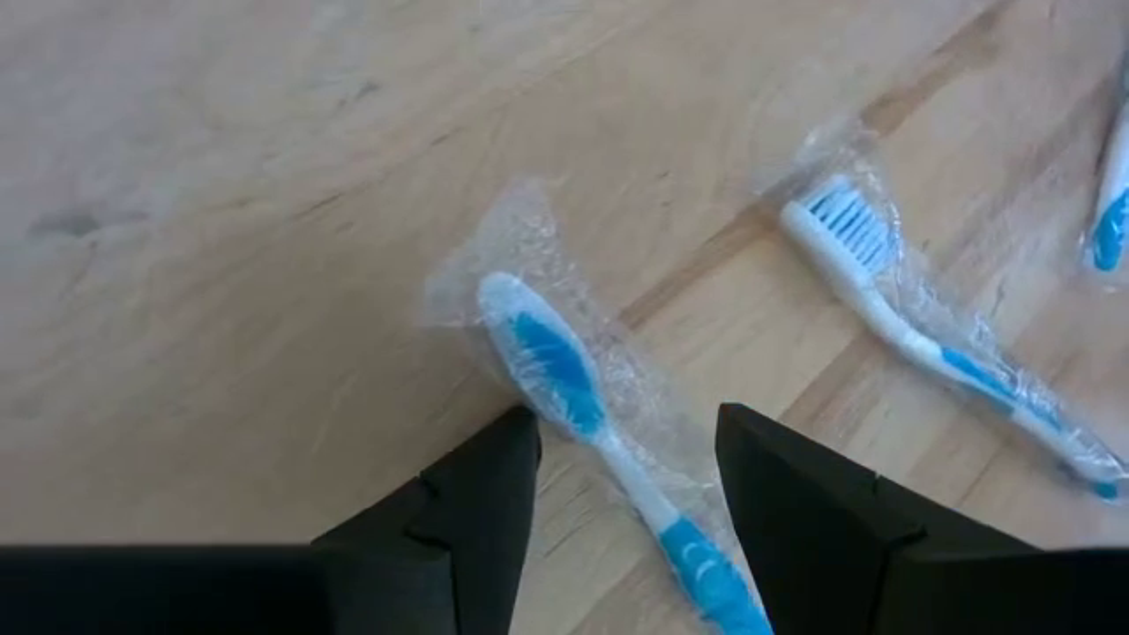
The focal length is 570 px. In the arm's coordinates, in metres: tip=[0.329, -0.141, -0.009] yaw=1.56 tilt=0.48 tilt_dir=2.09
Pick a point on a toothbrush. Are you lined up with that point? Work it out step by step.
Toothbrush: pixel (542, 351)
Going straight down, the gripper lands at: (621, 422)
Offset right in the picture ≈ -0.018 m
Offset up in the picture ≈ 0.016 m
Picture right, in the arm's axes = (cos(yaw), sin(yaw)) = (cos(1.56), sin(1.56)) = (0.011, 1.000)
Picture up, in the arm's axes = (-sin(yaw), cos(yaw)) = (-1.000, 0.011)
Move = offset right × picture right + offset up × picture up = -0.018 × (0.011, 1.000) + 0.016 × (-1.000, 0.011) = (-0.016, -0.018) m
Goal = tip + move = (0.329, -0.141) + (-0.016, -0.018) = (0.313, -0.159) m
Distance to move = √((-0.016)² + (-0.018)²) = 0.024 m
Lined up (within 0.02 m)? 0.024 ≥ 0.02, so no
